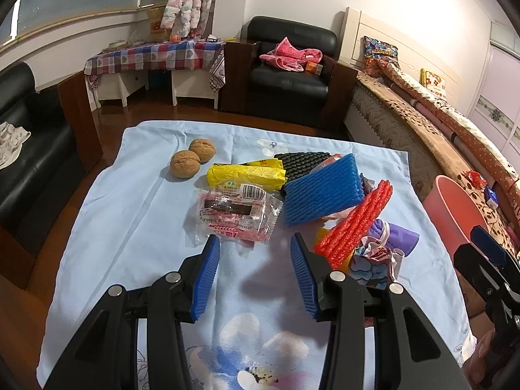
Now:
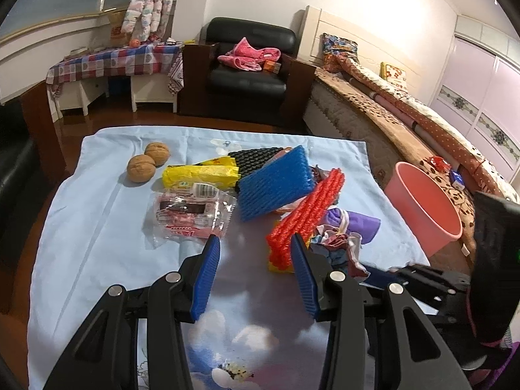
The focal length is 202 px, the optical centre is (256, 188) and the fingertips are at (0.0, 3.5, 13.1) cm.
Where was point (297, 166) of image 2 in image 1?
[347, 175]
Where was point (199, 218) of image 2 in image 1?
[244, 219]
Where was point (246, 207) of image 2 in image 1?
[292, 212]
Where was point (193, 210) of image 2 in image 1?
[238, 211]
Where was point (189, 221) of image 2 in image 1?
[233, 222]
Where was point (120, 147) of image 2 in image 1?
[162, 140]
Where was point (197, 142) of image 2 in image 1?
[244, 142]
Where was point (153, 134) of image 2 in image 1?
[197, 130]
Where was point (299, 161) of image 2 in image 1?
[350, 170]
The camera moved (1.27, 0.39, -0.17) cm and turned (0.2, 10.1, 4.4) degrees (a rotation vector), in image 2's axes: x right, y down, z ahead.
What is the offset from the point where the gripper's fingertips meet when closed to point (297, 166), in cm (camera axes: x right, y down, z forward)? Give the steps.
Same point in image 1: (347, 175)
Lens distortion: small
Corrected for the turn = (347, 175) rotated by (-0.2, -10.1, -4.4) degrees = (306, 171)
Parallax in x = 306 - 297 = 9 px, too small to triangulate
Estimated depth ~ 18.1 cm
Right of the camera = (x - centre x) * depth / focal length = (297 - 256) * 18.1 / 202 = 3.7 cm
Down from the camera = (y - centre y) * depth / focal length = (166 - 188) * 18.1 / 202 = -2.0 cm
From the fingertips = (right, down, depth) - fingertips = (3.7, -2.0, 18.1) - (0.0, 3.5, 13.1) = (3.7, -5.5, 5.0) cm
Between the fingers? no
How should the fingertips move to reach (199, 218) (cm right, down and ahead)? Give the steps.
Same point in image 1: (244, 219)
Lens distortion: too large to triangulate
Estimated depth ~ 18.9 cm
Right of the camera ~ -5.6 cm
Down from the camera ~ 2.9 cm
From the fingertips = (right, down, depth) - fingertips = (-5.6, 2.9, 18.9) - (0.0, 3.5, 13.1) = (-5.6, -0.6, 5.8) cm
Between the fingers? no
